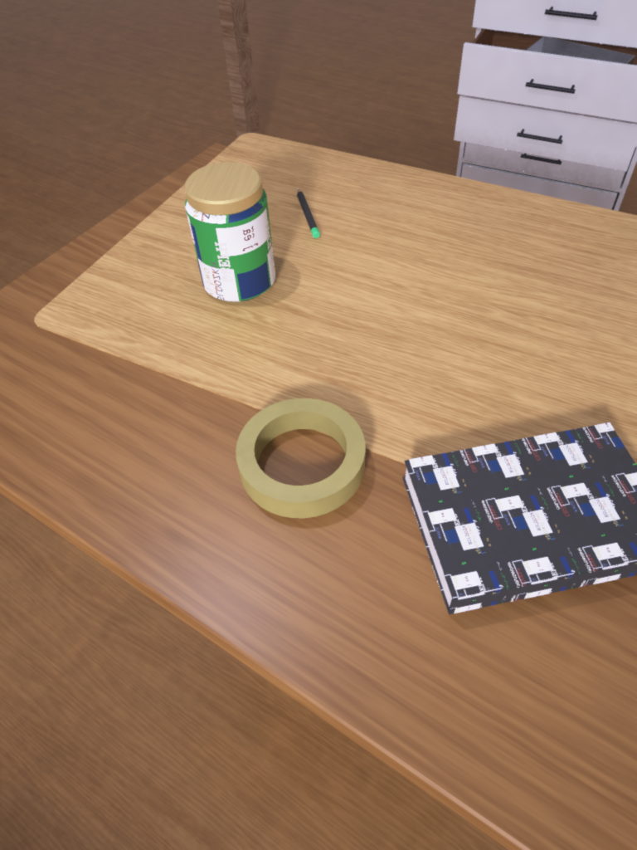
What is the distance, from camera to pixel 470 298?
0.661 metres

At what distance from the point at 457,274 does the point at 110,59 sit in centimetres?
329.0

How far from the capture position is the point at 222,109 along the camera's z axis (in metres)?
2.821

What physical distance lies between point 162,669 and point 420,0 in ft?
12.506

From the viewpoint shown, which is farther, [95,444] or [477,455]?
[95,444]

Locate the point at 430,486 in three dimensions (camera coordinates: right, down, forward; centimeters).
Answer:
(8.6, 4.7, 48.7)

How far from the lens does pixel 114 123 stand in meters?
2.781

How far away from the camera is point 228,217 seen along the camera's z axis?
23.27 inches

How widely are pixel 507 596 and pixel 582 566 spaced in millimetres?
56

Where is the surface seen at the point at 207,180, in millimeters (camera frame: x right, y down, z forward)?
(-106, -233, 602)

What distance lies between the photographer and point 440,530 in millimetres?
462

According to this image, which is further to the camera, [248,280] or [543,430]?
[248,280]

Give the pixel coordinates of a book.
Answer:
(527, 515)

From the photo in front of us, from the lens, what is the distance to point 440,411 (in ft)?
1.857

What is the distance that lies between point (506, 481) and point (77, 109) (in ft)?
10.110

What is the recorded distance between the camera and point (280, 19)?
11.417 ft

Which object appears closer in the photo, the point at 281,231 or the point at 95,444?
the point at 95,444

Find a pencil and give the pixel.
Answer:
(308, 214)

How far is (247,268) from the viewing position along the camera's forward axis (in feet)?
2.086
